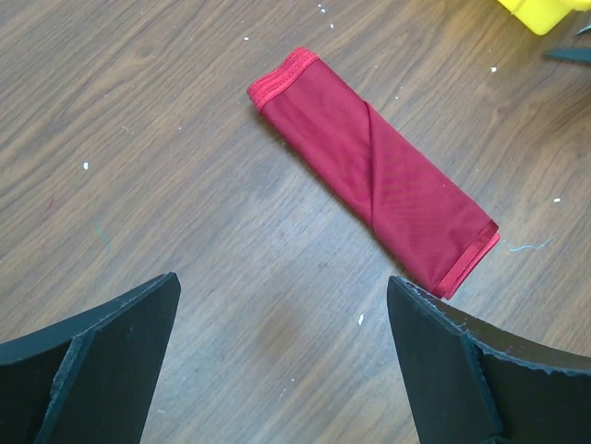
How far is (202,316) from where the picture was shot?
0.29 m

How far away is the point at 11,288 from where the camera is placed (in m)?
0.29

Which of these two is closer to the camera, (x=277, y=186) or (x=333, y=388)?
(x=333, y=388)

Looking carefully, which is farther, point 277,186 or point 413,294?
point 277,186

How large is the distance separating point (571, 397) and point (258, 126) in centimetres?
31.2

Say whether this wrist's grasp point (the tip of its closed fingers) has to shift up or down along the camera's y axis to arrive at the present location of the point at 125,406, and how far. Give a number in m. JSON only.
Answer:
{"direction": "down", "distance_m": 0.028}

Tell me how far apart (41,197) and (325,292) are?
10.14 inches

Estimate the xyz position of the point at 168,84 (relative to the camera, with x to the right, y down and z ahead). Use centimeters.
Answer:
(-12.4, -13.1, 33.4)

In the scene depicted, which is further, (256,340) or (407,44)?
(407,44)

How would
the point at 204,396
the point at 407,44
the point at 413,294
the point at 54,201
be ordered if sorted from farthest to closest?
the point at 407,44, the point at 54,201, the point at 204,396, the point at 413,294

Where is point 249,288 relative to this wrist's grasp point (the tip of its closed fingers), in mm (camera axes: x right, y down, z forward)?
(-35, 28, 152)

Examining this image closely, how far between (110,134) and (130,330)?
272 mm

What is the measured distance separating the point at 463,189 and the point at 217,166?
8.77 inches

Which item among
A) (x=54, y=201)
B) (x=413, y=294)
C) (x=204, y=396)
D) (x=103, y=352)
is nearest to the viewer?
(x=103, y=352)

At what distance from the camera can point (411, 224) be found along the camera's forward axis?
298mm

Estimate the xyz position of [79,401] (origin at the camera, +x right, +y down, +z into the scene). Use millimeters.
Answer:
(-51, 41, 82)

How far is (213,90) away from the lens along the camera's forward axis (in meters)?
0.34

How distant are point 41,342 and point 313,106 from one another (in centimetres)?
27.9

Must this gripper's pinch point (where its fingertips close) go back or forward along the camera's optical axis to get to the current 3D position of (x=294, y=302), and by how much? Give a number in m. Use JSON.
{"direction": "forward", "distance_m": 0.151}

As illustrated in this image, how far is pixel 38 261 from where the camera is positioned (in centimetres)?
29.6

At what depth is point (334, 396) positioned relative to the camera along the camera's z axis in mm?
286

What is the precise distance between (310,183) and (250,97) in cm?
9.1

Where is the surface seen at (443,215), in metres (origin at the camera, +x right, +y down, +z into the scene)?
(0.119, -0.008, 0.301)

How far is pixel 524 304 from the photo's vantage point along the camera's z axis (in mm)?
308

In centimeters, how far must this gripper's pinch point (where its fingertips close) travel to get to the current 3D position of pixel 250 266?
15.9

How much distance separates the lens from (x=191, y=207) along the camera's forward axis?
1.021 ft

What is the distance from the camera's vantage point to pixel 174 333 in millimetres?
290
